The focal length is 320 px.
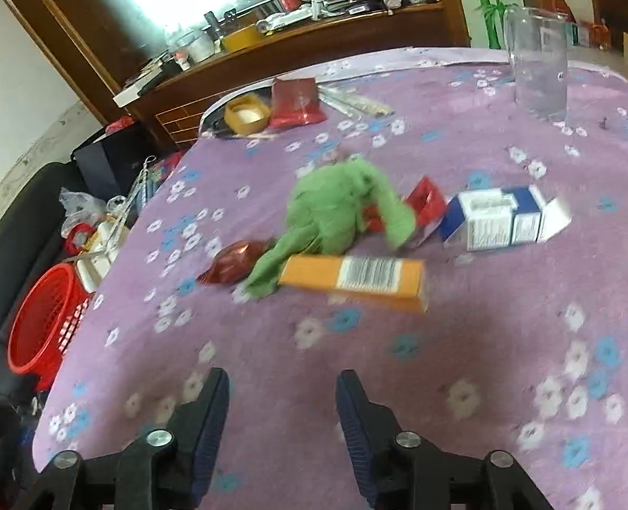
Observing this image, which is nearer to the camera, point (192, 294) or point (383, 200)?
point (383, 200)

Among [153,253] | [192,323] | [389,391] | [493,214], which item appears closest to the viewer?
[389,391]

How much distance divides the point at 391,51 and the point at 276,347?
1.970 ft

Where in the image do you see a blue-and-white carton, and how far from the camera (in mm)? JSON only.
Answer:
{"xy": [497, 220], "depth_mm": 226}

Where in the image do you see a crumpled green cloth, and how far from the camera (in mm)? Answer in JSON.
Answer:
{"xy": [334, 214], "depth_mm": 260}

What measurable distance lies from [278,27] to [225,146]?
0.51 m

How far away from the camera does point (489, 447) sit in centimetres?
15.5

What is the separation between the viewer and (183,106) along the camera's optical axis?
40.24 inches

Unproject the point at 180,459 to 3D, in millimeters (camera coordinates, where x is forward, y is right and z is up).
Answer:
(64, -33, -51)

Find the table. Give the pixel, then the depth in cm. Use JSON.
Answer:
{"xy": [523, 330], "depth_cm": 19.4}

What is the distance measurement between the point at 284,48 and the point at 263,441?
88.1cm

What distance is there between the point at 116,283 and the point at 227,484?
32.8cm

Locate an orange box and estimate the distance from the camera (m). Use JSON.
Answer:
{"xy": [355, 277], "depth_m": 0.216}

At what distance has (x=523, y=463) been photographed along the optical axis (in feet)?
0.45

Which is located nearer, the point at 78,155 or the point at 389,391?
the point at 389,391

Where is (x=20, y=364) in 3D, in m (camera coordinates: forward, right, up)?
(0.344, -0.486, -0.167)

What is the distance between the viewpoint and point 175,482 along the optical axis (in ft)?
0.18

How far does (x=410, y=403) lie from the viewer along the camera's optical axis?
192 millimetres

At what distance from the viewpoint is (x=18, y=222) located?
2.987ft

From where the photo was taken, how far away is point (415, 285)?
19.6 centimetres

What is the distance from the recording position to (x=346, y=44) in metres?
0.69

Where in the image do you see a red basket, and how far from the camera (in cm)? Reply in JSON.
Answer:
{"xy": [45, 314], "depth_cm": 45.1}

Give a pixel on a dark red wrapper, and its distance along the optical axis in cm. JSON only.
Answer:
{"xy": [234, 262], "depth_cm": 29.4}
